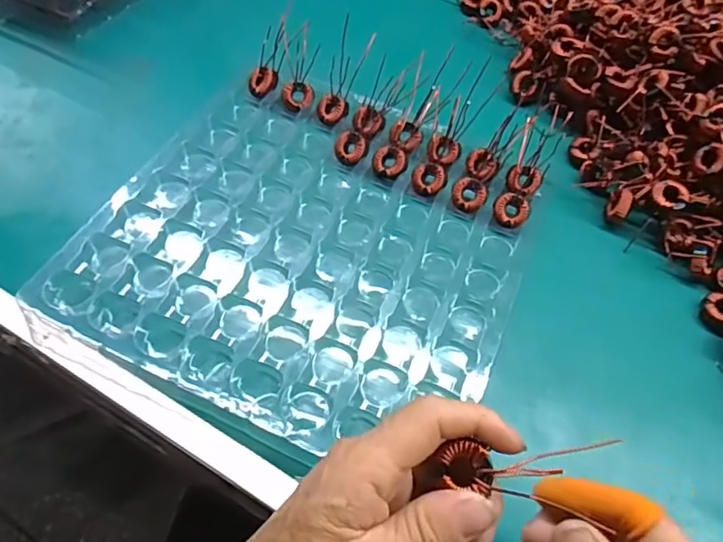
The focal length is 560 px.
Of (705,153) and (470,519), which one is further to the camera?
(705,153)

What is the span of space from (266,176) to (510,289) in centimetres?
20.4

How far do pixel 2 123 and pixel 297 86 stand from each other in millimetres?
243

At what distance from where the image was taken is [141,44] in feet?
1.779

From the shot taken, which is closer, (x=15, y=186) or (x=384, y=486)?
(x=384, y=486)

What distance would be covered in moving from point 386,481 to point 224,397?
0.142 meters

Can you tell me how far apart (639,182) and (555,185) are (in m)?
0.064

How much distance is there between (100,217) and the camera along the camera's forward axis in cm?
39.4

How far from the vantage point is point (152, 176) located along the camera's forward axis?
16.57 inches

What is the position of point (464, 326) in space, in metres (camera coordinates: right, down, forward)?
(0.070, 0.037, 0.380)

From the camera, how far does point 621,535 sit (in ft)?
0.809

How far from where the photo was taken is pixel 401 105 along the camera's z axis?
1.505 feet

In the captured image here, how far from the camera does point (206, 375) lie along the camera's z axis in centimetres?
35.5

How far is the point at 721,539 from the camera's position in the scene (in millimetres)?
324

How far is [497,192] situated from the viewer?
433 mm

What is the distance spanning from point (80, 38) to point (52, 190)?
195 millimetres

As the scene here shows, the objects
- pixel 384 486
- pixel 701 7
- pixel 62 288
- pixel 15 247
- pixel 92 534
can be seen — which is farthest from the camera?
pixel 92 534

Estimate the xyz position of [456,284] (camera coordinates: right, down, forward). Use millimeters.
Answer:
(69, 9, 398)

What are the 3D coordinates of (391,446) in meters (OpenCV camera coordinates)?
(0.012, 0.069, 0.224)

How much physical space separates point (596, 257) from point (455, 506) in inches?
10.48

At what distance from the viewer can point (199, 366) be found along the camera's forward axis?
35.8cm

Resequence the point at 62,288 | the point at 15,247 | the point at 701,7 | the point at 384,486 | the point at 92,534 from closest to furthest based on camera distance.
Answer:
the point at 384,486 → the point at 62,288 → the point at 15,247 → the point at 701,7 → the point at 92,534

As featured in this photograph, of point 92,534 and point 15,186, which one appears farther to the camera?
point 92,534
